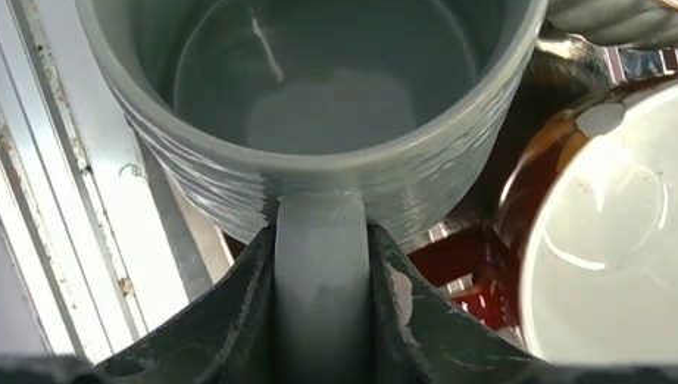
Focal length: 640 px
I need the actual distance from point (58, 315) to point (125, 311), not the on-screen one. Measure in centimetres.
5.0 cm
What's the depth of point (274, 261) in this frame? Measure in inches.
4.8 in
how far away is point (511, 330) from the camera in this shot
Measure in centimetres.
18.5 cm
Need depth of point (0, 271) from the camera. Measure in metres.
0.283 m
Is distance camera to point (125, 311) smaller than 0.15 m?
no
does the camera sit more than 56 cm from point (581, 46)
no
